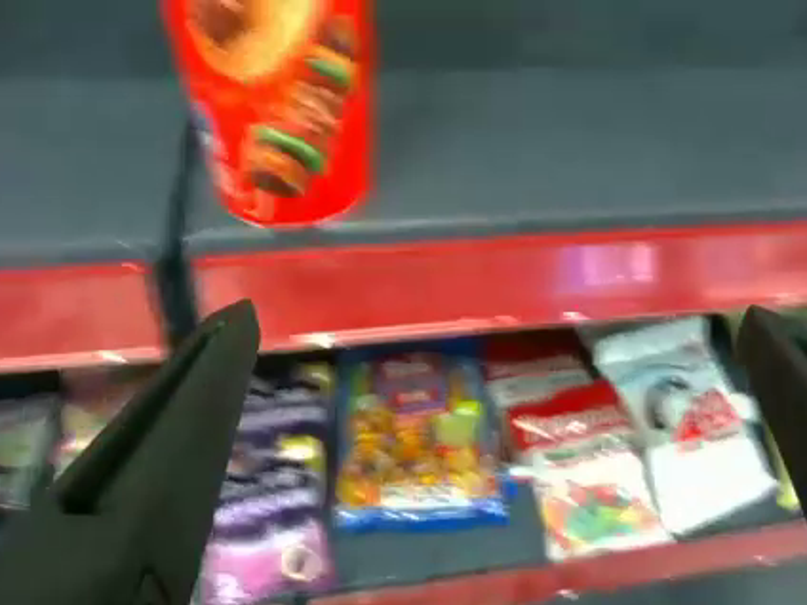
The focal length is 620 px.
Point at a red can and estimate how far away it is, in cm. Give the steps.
Location: (276, 96)
Endpoints: (202, 113), (372, 113)
Size in pixels = 372 - 202 = 170 px
Actual size ≈ 6.0 cm
Depth = focal length × actual size / size in pixels = 620 × 6.0 / 170 = 21.9 cm
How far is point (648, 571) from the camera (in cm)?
61.9
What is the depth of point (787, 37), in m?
0.413
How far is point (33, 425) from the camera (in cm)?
59.6
